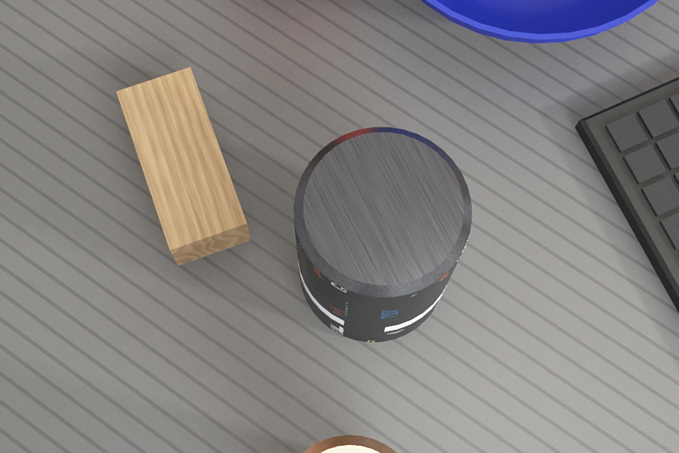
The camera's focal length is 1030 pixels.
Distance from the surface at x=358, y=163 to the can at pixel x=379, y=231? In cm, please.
3.1 centimetres
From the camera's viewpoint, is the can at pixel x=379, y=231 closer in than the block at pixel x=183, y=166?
yes
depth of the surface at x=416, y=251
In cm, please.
41.7 centimetres
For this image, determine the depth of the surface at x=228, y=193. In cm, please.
50.8 centimetres
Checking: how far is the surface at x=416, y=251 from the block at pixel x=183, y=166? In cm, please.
14.9 centimetres
